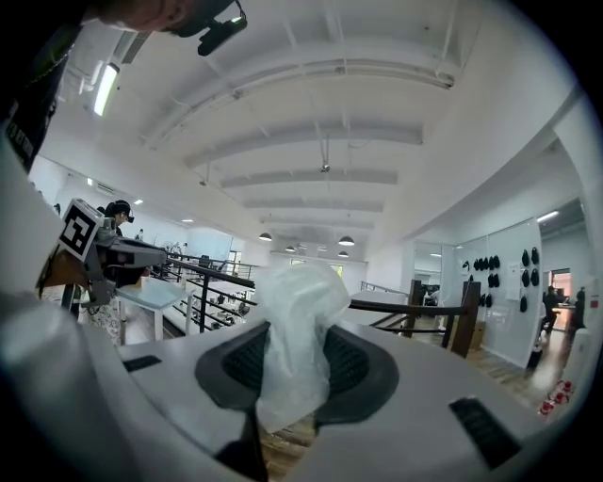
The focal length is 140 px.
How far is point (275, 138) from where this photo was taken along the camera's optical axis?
2.34 metres

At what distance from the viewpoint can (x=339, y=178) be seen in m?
3.34

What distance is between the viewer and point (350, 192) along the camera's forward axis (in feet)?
13.11

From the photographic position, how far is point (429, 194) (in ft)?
5.48

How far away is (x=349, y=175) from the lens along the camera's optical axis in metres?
3.28

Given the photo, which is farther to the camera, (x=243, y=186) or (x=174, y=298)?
(x=243, y=186)

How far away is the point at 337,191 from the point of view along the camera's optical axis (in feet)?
13.30

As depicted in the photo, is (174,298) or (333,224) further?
(333,224)

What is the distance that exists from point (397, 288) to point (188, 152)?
6.36 meters

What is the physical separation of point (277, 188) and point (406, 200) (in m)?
3.60

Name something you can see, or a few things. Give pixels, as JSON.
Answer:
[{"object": "tissue", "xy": [294, 320]}]

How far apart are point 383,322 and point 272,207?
484.3 centimetres

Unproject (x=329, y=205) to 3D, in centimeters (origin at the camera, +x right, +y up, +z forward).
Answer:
(94.6, 127.9, 473.7)

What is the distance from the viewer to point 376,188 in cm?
353.1

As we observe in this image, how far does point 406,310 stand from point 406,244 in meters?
2.83

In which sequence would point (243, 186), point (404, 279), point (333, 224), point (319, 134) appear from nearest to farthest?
point (319, 134) < point (404, 279) < point (243, 186) < point (333, 224)

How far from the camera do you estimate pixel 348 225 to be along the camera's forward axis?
5.75 m

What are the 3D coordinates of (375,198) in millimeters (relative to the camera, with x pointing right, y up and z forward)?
(2284, 1389, 4012)
